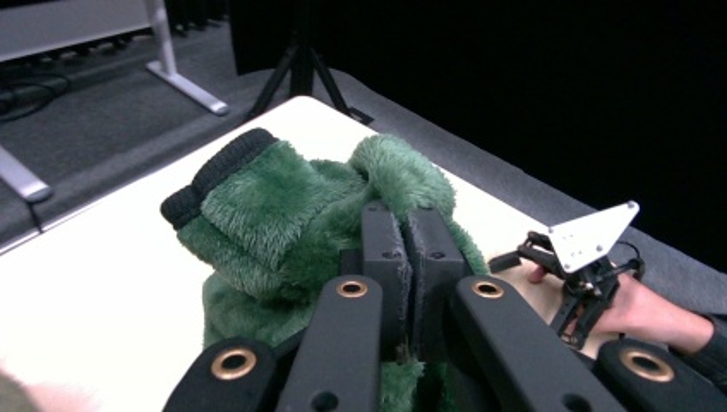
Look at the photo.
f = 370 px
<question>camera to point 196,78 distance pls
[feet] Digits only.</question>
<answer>6.0</answer>
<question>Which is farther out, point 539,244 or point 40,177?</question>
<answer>point 40,177</answer>
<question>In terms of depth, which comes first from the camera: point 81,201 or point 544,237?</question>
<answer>point 544,237</answer>
